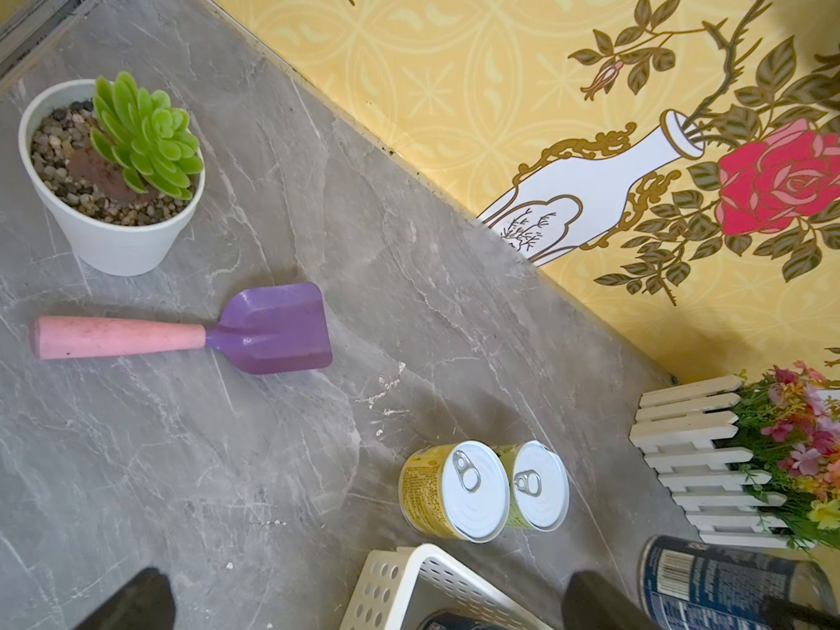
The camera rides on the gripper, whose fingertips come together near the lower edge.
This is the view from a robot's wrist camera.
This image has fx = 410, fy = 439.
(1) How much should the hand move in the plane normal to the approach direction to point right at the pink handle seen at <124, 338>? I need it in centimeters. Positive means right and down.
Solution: -15.7, 2.5
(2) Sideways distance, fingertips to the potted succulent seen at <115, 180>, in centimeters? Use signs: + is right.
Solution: -14.2
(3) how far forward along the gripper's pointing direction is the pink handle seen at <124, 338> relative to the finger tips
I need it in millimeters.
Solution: 188
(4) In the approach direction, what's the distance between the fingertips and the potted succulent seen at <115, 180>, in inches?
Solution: 7.7
